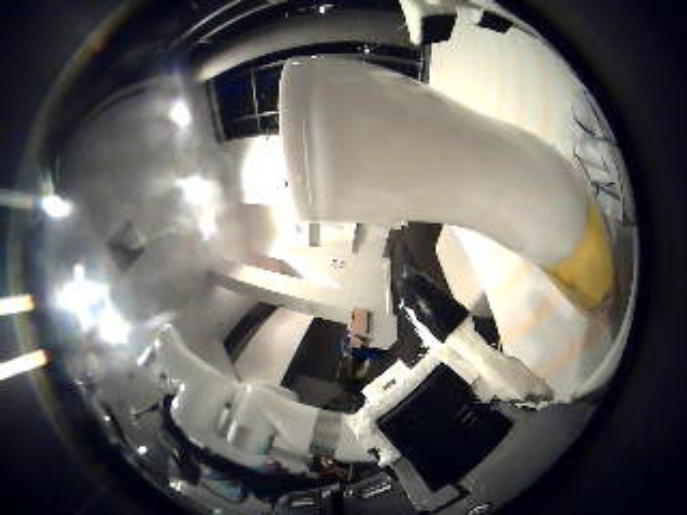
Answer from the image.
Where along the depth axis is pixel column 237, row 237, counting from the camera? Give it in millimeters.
3748 millimeters

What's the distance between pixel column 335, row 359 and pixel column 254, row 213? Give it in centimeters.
430 centimeters

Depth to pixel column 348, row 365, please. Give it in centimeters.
344 centimeters

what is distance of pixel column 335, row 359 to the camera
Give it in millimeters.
3911 millimeters

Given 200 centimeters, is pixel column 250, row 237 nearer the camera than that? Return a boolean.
false

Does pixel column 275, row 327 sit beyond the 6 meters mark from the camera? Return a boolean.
false

